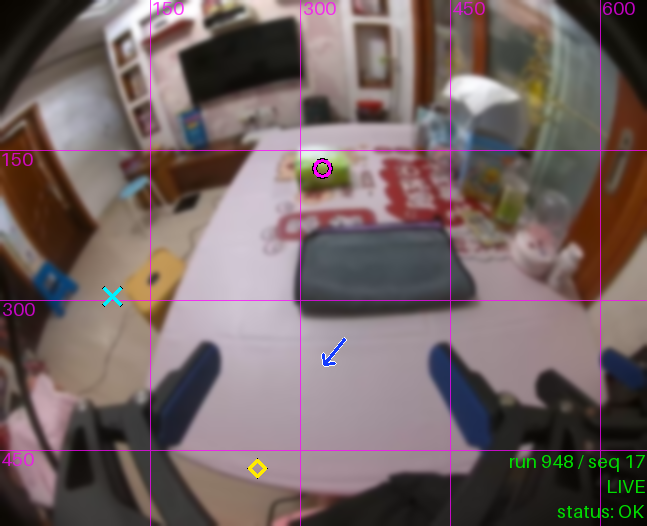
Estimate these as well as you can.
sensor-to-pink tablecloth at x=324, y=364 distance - 34.0 cm
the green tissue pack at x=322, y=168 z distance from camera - 57.6 cm
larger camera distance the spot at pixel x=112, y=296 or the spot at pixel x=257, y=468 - The spot at pixel x=112, y=296
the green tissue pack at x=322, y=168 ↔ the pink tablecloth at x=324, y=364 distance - 45.6 cm
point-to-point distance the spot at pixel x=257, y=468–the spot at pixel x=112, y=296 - 204.3 cm
